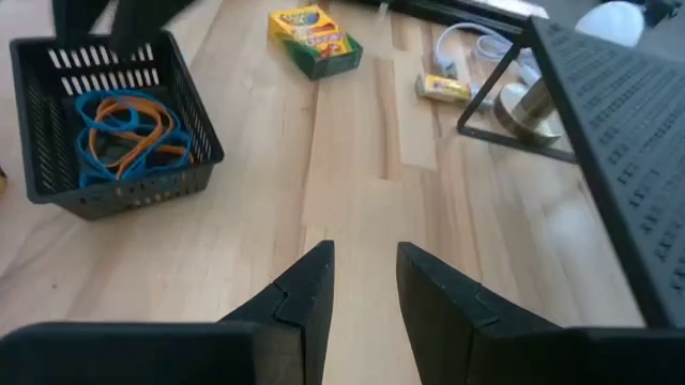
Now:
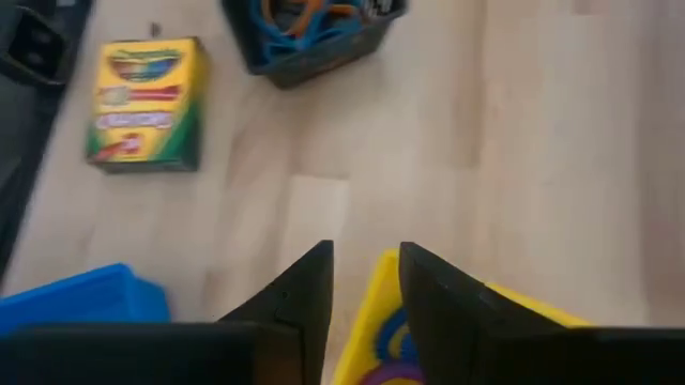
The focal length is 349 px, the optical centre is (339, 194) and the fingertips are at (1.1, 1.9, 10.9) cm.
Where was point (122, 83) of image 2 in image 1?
out of view
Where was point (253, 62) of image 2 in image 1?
[36, 190]
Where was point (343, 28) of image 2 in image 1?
[172, 166]
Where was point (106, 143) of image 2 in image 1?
out of view
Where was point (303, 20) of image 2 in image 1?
[132, 155]
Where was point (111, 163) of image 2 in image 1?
out of view
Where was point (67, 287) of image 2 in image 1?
out of view
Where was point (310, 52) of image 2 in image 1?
[126, 184]
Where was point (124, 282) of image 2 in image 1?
out of view
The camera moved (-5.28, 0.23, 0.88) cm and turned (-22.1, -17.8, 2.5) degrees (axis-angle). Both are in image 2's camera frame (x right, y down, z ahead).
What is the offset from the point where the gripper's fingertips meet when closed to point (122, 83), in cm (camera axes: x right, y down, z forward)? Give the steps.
Same point in image 1: out of view, so can't triangulate
Depth ≈ 25.4 cm
Right of the camera ≈ -16.0 cm
Down from the camera ≈ -8.1 cm
Offset = (right, down, depth) − fingertips = (-16.0, -8.1, 25.4) − (1.1, 1.9, 10.9) = (-17.1, -10.0, 14.5) cm
Between the fingers? no
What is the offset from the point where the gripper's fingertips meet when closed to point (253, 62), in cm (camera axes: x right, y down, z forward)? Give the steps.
Same point in image 1: (36, 190)
Lens distortion: small
Corrected for the turn = (36, 190) rotated by (22.1, 17.8, -2.5) degrees = (175, 71)
Parallax in x = 175 − 253 = -78 px
Pixels from centre = 175 − 339 = -164 px
Depth = (focal length × move right − pixels from centre × move ahead) / parallax = (349 × (-5.28) − (-164) × 0.88) / (-78) = (-1842.72 − (-144.32)) / (-78) = -1698.4 / (-78) = 21.8 cm
Right of the camera = (x − centre x) × depth / focal length = (253 − 339) × 21.8 / 349 = -5.4 cm
Down from the camera = (y − centre y) × depth / focal length = (62 − 194) × 21.8 / 349 = -8.2 cm
Offset = (right, down, depth) − fingertips = (-5.4, -8.2, 21.8) − (1.1, 1.9, 10.9) = (-6.5, -10.1, 10.9) cm
Between the fingers? no
